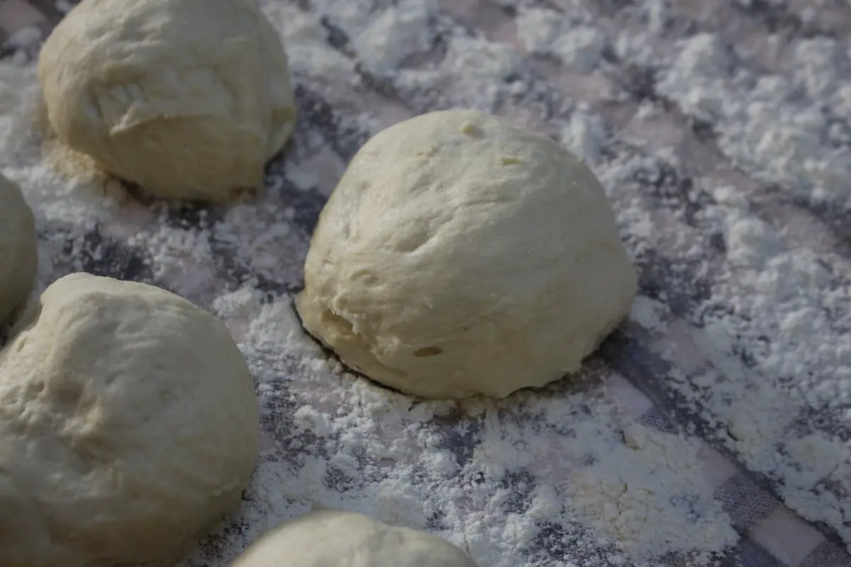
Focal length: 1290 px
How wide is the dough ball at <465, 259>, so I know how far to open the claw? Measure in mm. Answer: The width of the dough ball at <465, 259> is 79 millimeters.
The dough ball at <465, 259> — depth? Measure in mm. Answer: The distance from the camera to the dough ball at <465, 259> is 307 millimeters.
